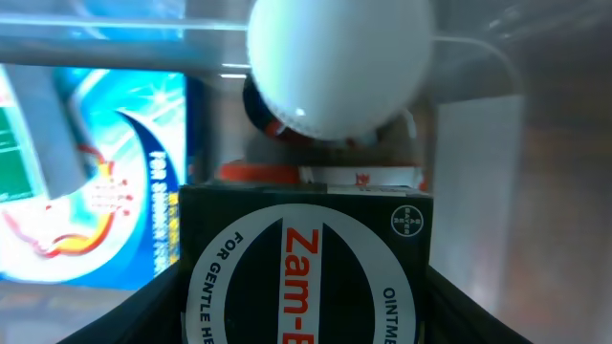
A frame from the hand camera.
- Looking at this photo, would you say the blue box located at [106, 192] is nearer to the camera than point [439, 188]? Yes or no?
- Yes
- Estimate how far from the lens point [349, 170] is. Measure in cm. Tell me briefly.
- Looking through the camera, point [349, 170] is about 15.4 cm away.
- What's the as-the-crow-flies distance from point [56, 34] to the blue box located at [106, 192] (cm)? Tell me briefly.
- From point [56, 34] to the blue box located at [106, 192] it is 9.3 cm.
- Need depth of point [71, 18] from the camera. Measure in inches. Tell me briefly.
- Relative to the camera, point [71, 18] sits at a depth of 6.4 in.
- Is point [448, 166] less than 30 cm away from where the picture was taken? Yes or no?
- Yes
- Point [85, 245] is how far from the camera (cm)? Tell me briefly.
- In this image, the depth of point [85, 245] is roughly 14.7 cm.
